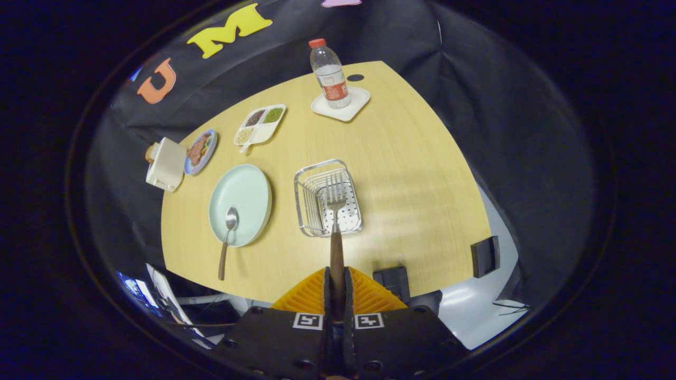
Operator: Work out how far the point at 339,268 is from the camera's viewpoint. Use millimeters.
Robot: 127 millimeters.
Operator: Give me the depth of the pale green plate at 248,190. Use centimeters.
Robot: 34.9 centimeters.
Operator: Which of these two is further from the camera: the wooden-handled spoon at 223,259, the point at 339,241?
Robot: The wooden-handled spoon at 223,259.
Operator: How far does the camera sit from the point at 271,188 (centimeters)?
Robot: 34.5 centimeters.
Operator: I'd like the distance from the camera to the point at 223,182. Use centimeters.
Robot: 36.1 centimeters.
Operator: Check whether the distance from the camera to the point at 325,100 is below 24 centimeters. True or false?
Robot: False.
